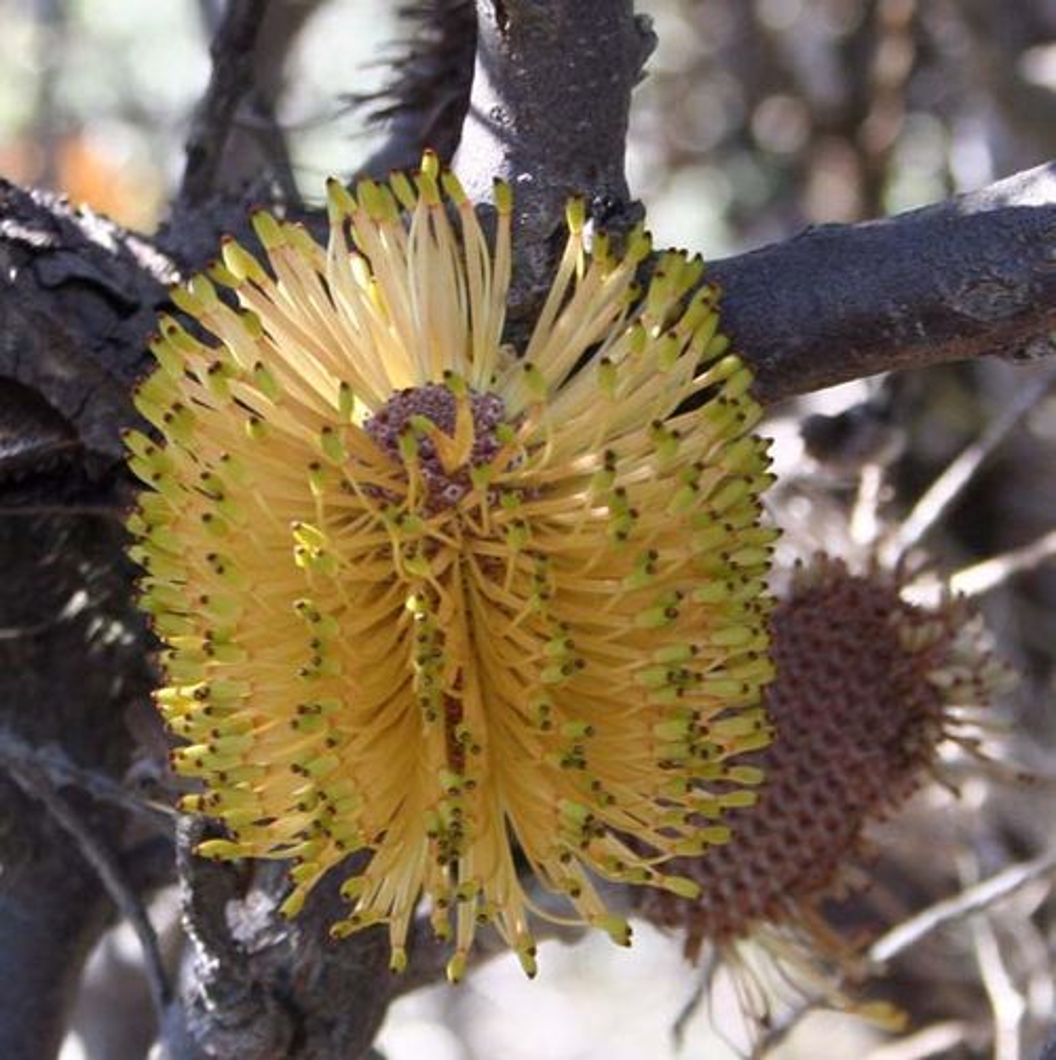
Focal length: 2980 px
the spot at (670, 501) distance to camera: 28.3 centimetres
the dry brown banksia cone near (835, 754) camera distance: 36.2 centimetres
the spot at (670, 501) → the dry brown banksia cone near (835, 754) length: 8.8 centimetres
